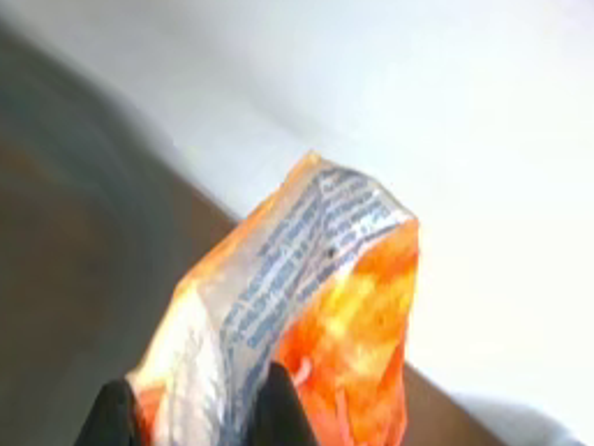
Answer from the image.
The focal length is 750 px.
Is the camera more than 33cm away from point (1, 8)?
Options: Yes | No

Yes

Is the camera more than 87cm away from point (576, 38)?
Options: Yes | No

No

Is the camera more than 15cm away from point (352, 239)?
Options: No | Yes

No

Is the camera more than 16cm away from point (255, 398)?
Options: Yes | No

No

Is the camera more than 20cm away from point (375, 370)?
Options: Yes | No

No

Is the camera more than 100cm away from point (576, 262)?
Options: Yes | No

No

